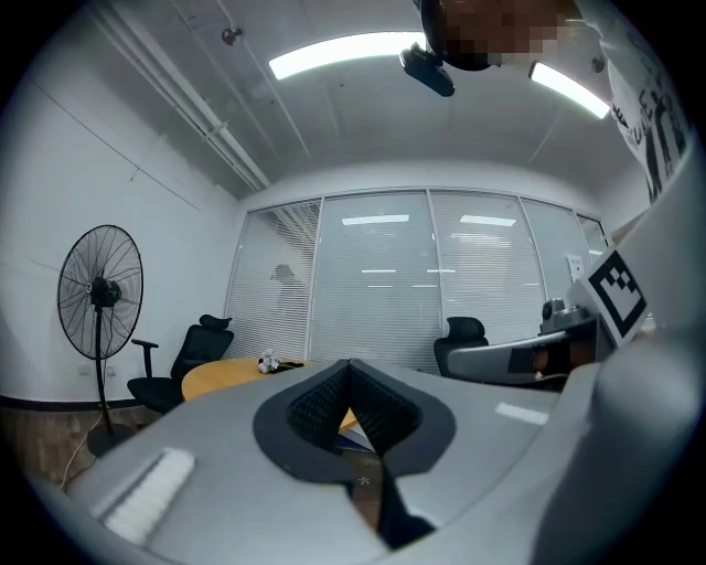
**Question:** Who's closer to the camera, pixel <446, 263> or the table seen at <220, 375>?
**Answer:** the table seen at <220, 375>

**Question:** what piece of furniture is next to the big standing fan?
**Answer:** a black office chair

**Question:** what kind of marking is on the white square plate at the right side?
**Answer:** a black and white pixel-style marker

**Question:** Which one is closer up, pixel <408, 341> or pixel <329, 266>?
**Answer:** pixel <408, 341>

**Question:** Pixel <355, 138> — depth?
**Answer:** approximately 197 cm

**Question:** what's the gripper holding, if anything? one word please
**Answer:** nothing

**Question:** Give the depth of pixel <268, 185> relative to the camera.
**Answer:** approximately 203 cm

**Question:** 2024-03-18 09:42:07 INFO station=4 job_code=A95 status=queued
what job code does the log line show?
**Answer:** the job code in the log line is A95.

